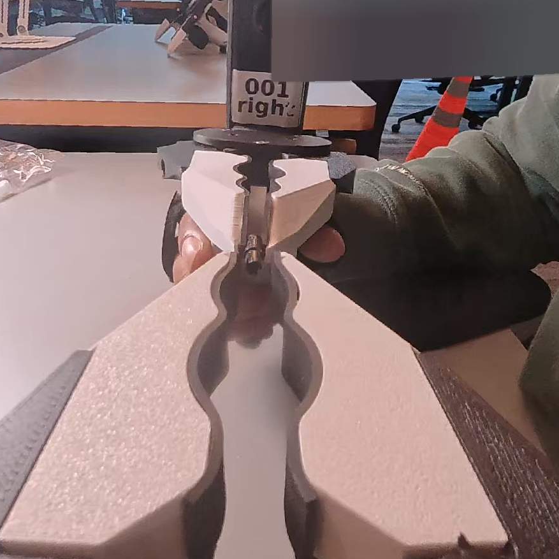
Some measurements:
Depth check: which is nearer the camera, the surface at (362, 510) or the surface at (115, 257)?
surface at (362, 510)

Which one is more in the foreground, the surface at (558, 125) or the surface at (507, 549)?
surface at (507, 549)

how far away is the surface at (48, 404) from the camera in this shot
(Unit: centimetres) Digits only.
8.1

